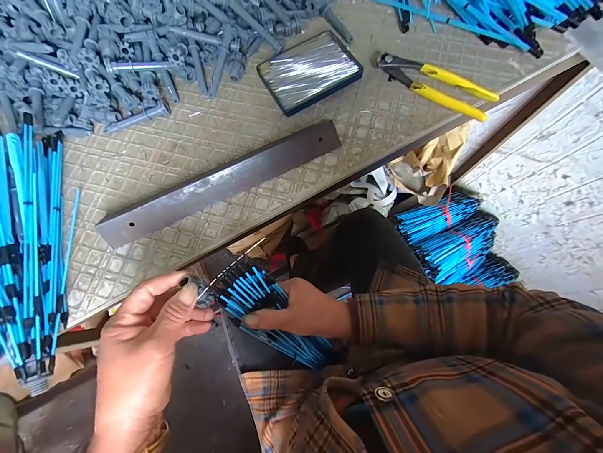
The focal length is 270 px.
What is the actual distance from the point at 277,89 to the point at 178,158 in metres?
0.17

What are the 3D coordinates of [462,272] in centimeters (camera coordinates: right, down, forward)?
(55.6, 16.0, 92.5)

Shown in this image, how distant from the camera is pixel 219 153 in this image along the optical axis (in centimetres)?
36.5

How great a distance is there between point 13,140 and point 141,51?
0.20m

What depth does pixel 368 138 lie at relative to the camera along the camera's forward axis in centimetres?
35.9

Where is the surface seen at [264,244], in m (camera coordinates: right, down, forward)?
(-0.146, 0.071, 1.069)

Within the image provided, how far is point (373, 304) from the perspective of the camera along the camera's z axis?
314 mm

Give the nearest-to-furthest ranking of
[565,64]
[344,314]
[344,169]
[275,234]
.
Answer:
1. [344,314]
2. [344,169]
3. [565,64]
4. [275,234]

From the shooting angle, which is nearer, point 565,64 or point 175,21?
point 175,21

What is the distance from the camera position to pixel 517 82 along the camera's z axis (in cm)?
36.7

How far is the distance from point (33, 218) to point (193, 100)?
249 millimetres

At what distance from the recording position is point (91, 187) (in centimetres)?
36.0

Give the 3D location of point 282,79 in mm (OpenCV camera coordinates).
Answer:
(-28, -212, 386)

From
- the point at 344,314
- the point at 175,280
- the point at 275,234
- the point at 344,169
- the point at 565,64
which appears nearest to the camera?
the point at 175,280

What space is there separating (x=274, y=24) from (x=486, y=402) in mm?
507

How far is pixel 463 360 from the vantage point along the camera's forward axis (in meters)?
0.24

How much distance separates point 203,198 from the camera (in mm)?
338

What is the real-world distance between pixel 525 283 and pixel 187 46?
1.16m

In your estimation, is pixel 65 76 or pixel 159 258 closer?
pixel 159 258

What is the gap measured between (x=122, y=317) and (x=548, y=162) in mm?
913

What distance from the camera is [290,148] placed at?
341 millimetres

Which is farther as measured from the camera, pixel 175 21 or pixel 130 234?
pixel 175 21

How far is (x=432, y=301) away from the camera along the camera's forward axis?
0.30 metres
